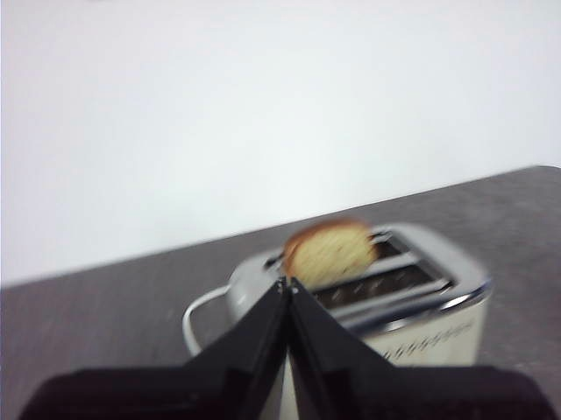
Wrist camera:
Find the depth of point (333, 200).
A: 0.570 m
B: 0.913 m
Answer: B
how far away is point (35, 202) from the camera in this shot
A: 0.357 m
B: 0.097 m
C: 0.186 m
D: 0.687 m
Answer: D
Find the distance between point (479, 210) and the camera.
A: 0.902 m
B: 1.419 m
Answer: A
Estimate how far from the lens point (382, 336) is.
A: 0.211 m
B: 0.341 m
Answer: B
